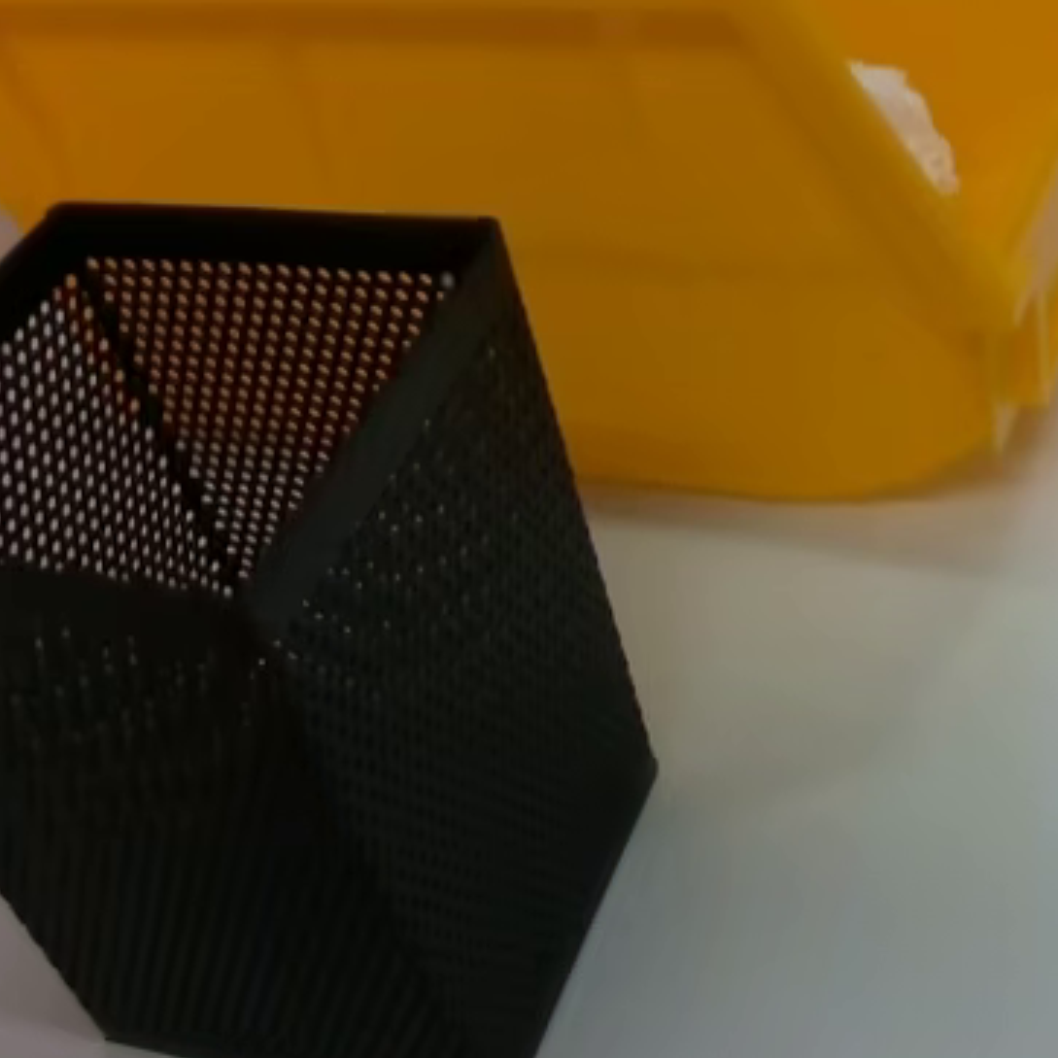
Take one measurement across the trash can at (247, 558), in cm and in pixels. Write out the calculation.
Real size ≈ 13.3 cm
Endpoints: (20, 245), (558, 989)
Apparent size = sqrt((558 - 20)^2 + (989 - 245)^2) = 918 px
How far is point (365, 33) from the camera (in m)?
0.291
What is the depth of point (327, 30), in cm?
29.3
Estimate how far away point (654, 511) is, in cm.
35.5
